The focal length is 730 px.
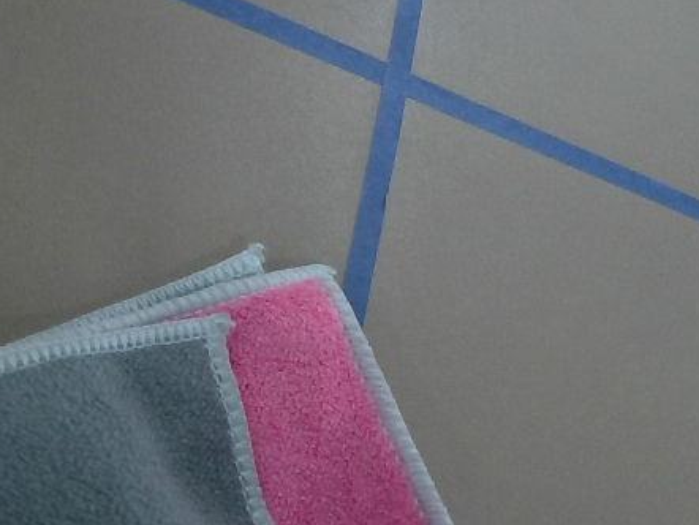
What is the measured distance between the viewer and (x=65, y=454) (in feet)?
0.623

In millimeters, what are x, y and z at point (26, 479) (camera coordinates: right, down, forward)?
(-80, 54, 187)

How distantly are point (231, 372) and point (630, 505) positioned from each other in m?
0.160

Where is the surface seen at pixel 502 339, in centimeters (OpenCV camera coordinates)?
(5.6, 2.8, 26.7)

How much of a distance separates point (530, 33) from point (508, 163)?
6.1cm

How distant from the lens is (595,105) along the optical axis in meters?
0.307

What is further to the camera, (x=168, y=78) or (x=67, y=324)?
(x=168, y=78)

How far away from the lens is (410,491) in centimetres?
23.1

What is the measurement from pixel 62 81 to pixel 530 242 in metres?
0.174

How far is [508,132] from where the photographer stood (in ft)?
0.945

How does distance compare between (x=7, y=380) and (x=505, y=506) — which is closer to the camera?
(x=7, y=380)

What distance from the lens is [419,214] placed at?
0.267 metres

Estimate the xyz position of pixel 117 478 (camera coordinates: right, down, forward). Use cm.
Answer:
(-5.9, 5.5, 19.2)

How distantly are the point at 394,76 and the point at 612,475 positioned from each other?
0.558ft

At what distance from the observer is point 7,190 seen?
0.731 feet

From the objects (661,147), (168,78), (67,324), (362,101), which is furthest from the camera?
(661,147)

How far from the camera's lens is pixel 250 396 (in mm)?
219

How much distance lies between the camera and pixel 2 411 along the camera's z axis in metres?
0.190

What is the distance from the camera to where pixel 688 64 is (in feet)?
1.085

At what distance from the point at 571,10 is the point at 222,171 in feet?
0.569

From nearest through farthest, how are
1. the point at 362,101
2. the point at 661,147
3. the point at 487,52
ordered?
the point at 362,101
the point at 487,52
the point at 661,147

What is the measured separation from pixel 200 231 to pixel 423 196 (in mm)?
82

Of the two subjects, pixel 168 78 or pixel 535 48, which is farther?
pixel 535 48
